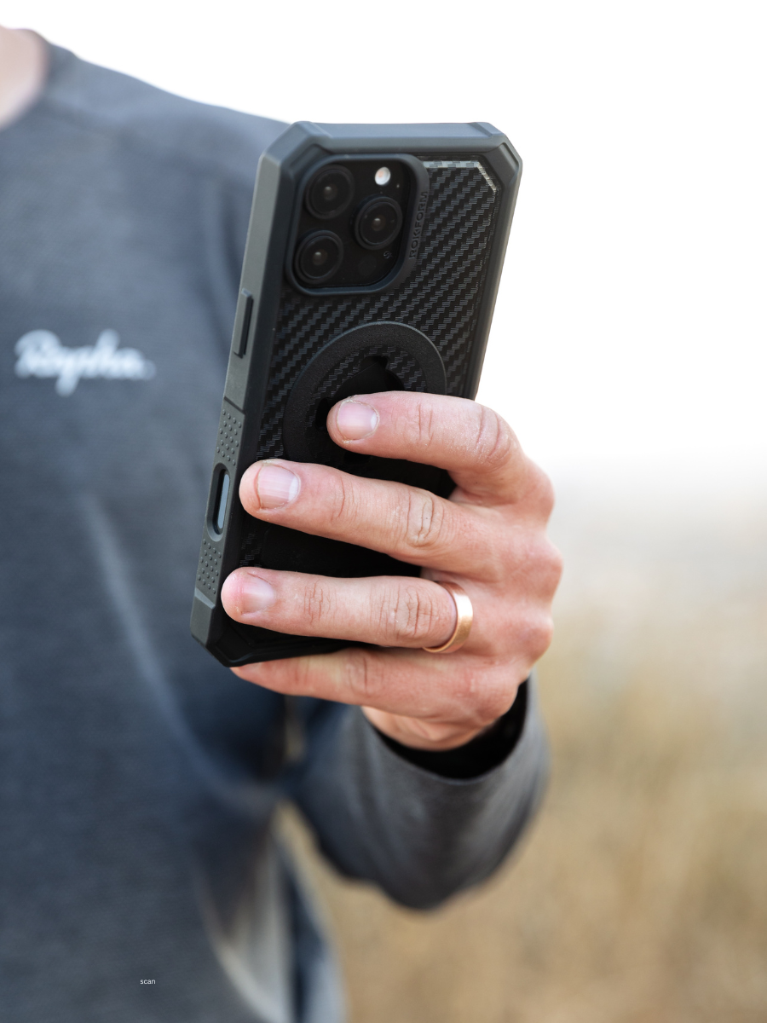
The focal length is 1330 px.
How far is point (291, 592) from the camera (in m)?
0.37
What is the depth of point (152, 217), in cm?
55.8
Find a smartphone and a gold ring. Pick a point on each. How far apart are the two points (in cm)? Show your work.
Smartphone: pixel (347, 331), depth ~ 37.8 cm
Gold ring: pixel (459, 620), depth ~ 39.5 cm
Difference across the image ~ 9.0 cm
Depth difference = 39.5 - 37.8 = 1.7 cm
Total distance = sqrt(difference across the image**2 + depth difference**2) = sqrt(9.0**2 + 1.7**2) = 9.2 cm
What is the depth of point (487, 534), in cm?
39.7
